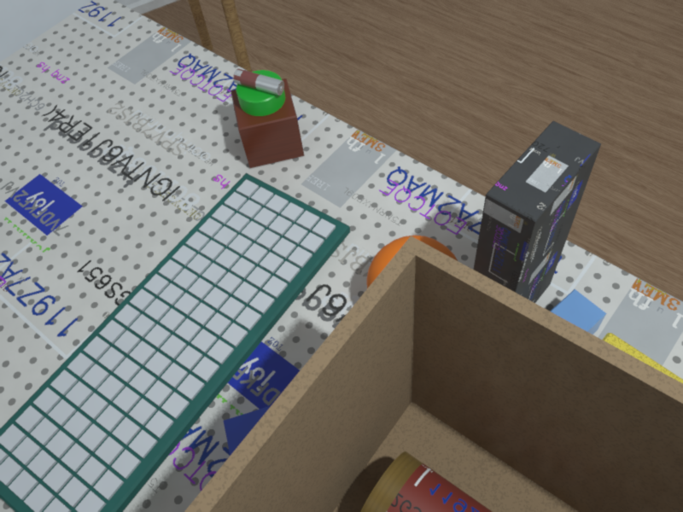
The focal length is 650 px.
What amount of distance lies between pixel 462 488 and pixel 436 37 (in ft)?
5.205

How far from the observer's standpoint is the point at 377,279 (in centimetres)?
34.2

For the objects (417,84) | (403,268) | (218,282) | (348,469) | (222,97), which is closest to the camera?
(403,268)

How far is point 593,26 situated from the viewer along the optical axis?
1817mm

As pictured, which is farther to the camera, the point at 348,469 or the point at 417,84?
the point at 417,84

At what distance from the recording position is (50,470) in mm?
511

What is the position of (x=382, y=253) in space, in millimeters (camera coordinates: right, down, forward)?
(34, -2, 536)

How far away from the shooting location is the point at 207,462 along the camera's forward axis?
518 millimetres

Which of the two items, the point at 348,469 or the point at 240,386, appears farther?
the point at 240,386

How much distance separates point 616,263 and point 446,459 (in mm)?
1037

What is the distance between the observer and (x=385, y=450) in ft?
1.669

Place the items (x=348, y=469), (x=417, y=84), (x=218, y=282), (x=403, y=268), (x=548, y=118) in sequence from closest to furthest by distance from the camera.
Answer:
(x=403, y=268), (x=348, y=469), (x=218, y=282), (x=548, y=118), (x=417, y=84)

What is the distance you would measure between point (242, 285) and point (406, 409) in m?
0.184

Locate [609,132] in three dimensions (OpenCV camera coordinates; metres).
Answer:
(0.660, -0.304, 1.598)

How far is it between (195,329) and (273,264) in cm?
9.2

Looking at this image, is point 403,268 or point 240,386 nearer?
point 403,268

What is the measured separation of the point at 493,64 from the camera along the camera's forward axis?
5.793 feet

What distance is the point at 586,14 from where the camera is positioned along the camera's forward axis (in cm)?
184.9

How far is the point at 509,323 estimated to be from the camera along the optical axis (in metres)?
0.339

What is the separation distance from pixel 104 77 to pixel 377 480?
58.1 centimetres

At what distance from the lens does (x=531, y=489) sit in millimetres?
484

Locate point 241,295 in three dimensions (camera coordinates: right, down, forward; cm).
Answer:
(-9.0, 3.6, 58.2)
